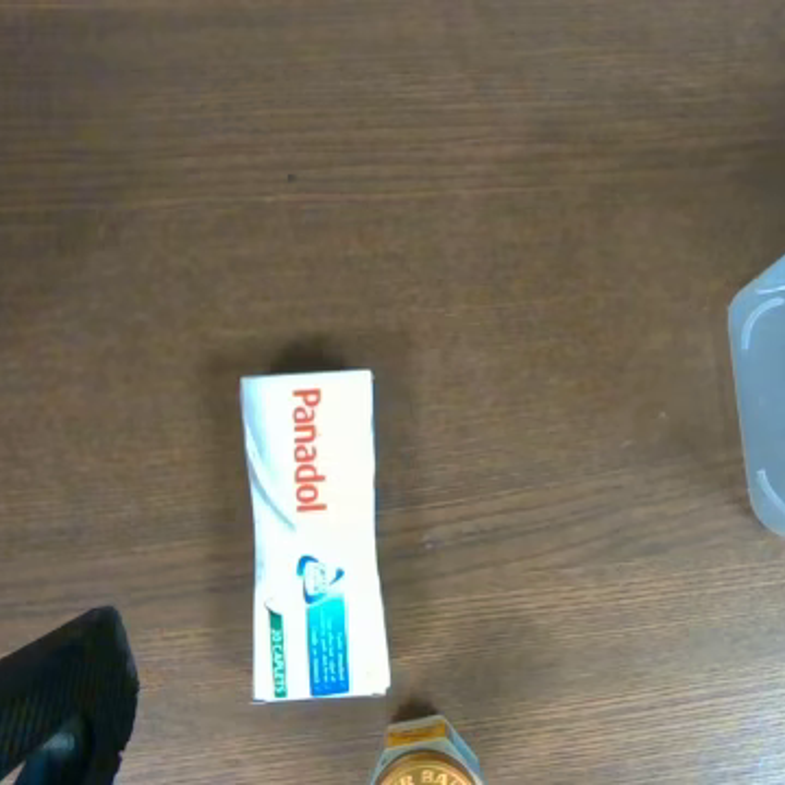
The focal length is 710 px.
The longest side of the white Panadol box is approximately twelve centimetres.
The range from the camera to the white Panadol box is twenty-six centimetres.
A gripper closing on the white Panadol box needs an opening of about five centimetres.
